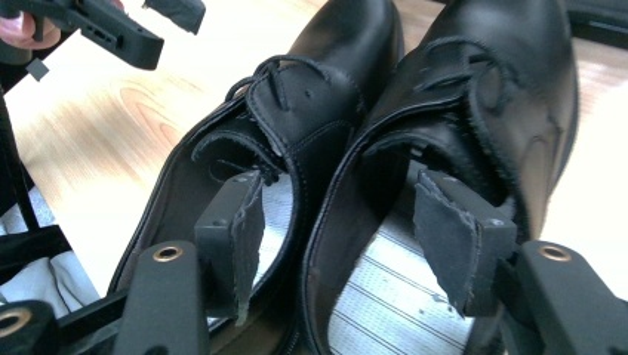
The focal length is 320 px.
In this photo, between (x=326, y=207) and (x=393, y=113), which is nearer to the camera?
(x=393, y=113)

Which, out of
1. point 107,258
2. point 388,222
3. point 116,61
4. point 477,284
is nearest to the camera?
point 477,284

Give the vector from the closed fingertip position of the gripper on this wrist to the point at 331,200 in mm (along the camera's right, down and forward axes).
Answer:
(-2, 3, 14)

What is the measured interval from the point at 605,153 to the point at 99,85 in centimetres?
45.5

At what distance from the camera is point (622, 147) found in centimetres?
18.5

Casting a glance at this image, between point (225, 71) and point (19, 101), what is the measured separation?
0.290 metres

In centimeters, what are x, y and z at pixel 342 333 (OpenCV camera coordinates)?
(1.7, 9.0, 18.4)

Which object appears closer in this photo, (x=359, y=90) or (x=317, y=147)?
(x=317, y=147)

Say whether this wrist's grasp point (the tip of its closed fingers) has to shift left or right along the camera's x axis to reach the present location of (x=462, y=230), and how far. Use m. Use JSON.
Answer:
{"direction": "right", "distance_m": 0.026}

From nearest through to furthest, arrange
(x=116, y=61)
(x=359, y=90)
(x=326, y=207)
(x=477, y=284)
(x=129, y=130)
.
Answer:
1. (x=477, y=284)
2. (x=326, y=207)
3. (x=359, y=90)
4. (x=129, y=130)
5. (x=116, y=61)

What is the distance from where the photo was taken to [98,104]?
1.137 ft

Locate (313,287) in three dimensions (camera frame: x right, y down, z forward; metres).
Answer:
(0.000, 0.043, 0.126)

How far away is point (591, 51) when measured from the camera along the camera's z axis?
0.215m

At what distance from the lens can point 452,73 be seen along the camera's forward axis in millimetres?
102

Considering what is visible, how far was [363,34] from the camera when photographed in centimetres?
19.5

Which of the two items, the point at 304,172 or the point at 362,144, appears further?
the point at 304,172

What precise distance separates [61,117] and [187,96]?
166 millimetres

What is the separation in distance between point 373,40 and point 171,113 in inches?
8.13

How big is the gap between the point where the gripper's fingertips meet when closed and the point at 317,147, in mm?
37

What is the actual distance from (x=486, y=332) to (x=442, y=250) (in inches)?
4.41

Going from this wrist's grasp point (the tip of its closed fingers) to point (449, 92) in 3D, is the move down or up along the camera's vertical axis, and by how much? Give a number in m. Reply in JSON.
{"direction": "up", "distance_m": 0.037}

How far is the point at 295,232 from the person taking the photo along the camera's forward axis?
0.130 metres

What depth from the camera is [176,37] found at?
35.8 cm

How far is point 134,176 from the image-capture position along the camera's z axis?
28.5 cm

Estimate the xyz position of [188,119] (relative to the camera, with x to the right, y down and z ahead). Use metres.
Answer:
(-0.115, -0.054, 0.296)

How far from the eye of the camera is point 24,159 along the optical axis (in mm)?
344

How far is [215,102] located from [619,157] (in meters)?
0.294
